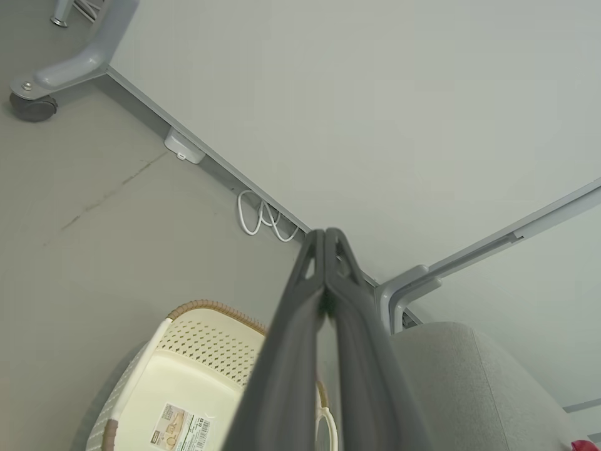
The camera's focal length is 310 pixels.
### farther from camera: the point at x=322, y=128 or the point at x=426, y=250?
The point at x=426, y=250

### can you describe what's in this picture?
a grey gripper points down over a cream basket with a label inside, on a grey floor next to a rounded grey upholstered seat and a big white panel on a wheeled frame, with a white cable lying nearby.

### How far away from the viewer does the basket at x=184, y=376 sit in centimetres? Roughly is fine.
52 centimetres

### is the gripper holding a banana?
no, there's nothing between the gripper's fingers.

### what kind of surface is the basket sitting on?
it's on a plain grey floor.

